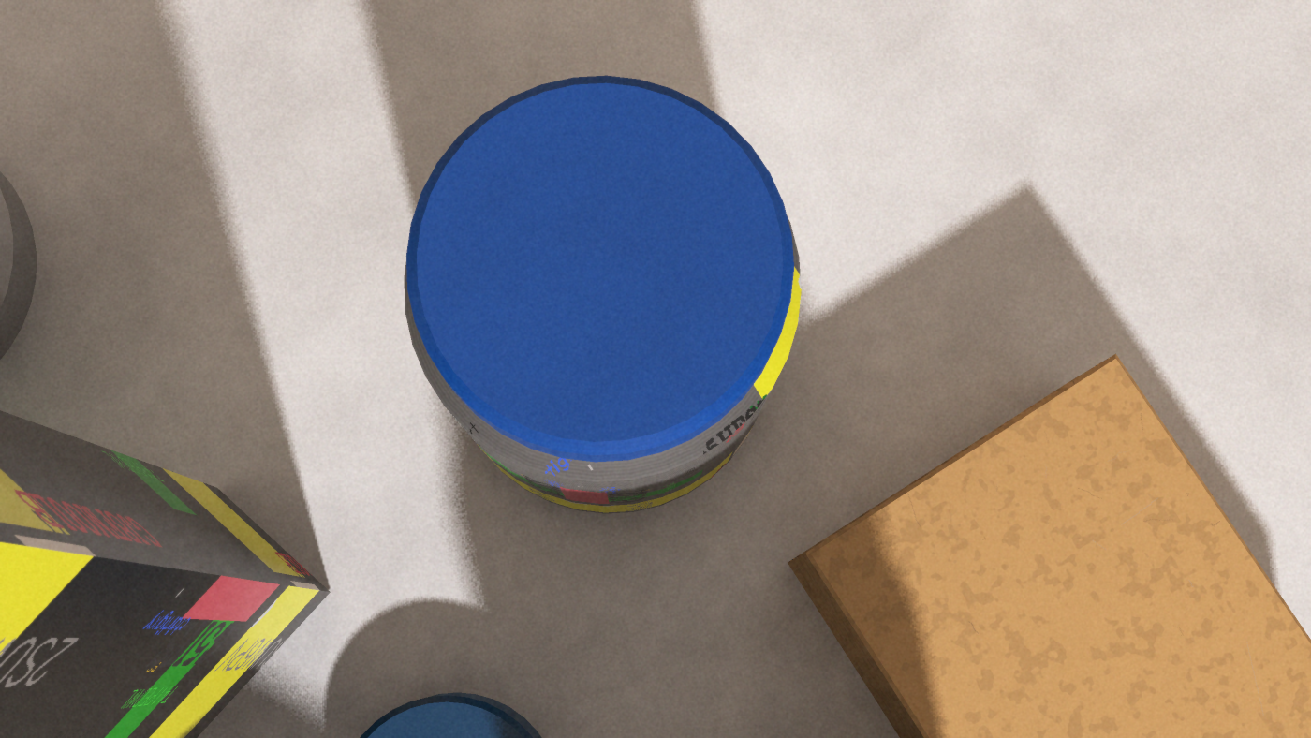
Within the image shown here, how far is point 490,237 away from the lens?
0.290 m

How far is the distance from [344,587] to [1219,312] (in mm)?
207

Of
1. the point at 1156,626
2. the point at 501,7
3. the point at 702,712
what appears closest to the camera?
the point at 1156,626

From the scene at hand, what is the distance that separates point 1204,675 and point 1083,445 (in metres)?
0.050

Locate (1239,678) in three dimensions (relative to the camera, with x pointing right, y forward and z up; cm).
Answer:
(11.4, 33.7, -6.0)

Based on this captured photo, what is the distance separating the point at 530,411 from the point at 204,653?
0.083 m

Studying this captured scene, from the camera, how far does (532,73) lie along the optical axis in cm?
40.1

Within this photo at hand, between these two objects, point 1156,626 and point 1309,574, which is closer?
point 1156,626

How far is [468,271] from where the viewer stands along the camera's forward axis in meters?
0.289

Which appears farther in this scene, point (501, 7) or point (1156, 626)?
point (501, 7)

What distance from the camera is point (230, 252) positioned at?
39.4cm

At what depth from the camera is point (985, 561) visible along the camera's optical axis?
341 millimetres

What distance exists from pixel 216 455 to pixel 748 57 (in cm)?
15.2

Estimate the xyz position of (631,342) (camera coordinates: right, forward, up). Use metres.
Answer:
(-0.004, 0.287, 0.004)

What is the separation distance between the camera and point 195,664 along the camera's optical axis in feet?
1.043

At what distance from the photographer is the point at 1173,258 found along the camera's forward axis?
396mm

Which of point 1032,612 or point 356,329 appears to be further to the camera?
point 356,329

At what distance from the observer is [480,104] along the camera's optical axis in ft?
1.313

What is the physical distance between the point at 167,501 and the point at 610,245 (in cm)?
9.2

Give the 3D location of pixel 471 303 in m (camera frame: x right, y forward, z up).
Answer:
(-0.031, 0.288, 0.011)

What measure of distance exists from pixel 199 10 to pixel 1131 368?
0.755 feet

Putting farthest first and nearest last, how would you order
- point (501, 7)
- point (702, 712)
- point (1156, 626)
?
point (501, 7) > point (702, 712) > point (1156, 626)

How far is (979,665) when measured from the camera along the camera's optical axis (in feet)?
1.107
